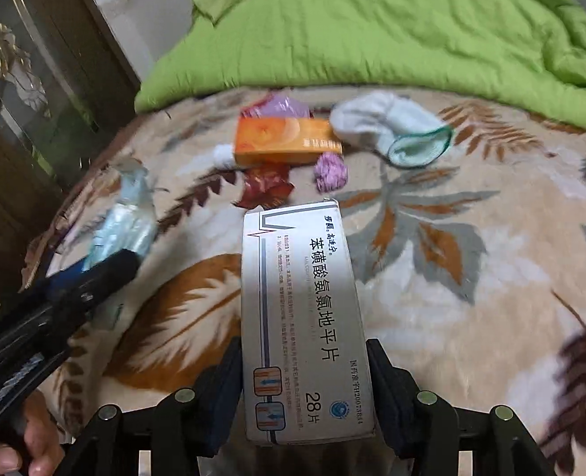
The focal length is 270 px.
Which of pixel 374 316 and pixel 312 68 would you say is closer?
pixel 374 316

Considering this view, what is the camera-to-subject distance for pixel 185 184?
0.996 ft

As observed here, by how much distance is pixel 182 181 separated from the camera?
0.31 metres

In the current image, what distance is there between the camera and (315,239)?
128 millimetres

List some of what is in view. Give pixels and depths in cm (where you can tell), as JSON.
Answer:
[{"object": "orange box", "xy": [286, 139], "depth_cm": 24.1}, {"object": "green quilt", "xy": [397, 33]}, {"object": "purple crumpled wrapper", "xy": [331, 173], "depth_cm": 22.5}, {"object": "white medicine box", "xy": [304, 322], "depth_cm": 10.6}, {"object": "white sock", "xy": [388, 126], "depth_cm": 20.9}, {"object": "leaf-patterned blanket", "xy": [508, 299], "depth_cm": 12.8}]

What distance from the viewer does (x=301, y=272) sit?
4.67 inches

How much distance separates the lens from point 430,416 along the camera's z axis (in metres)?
0.06

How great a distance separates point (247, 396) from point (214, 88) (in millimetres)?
553

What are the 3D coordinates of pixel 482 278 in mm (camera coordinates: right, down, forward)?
(121, 22, 143)

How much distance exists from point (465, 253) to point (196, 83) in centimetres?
56.8

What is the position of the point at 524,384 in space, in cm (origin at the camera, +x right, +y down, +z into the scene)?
(12.8, 7.5, 9.3)

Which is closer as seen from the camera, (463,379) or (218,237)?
(463,379)

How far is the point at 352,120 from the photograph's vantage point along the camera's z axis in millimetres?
214

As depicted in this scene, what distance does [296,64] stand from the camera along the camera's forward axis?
1.291ft

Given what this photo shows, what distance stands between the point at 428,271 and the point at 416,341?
48 mm

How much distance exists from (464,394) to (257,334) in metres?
0.11

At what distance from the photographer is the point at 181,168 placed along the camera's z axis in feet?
1.06

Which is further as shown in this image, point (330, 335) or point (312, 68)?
point (312, 68)
